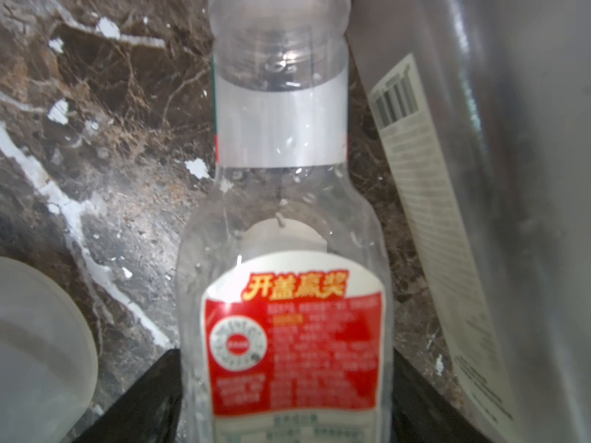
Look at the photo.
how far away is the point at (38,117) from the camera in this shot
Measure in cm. 10.0
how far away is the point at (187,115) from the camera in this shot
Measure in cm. 10.4
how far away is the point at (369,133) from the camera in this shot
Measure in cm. 11.1
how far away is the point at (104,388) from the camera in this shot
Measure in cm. 12.0
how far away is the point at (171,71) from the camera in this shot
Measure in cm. 10.2
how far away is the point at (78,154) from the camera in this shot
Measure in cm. 10.4
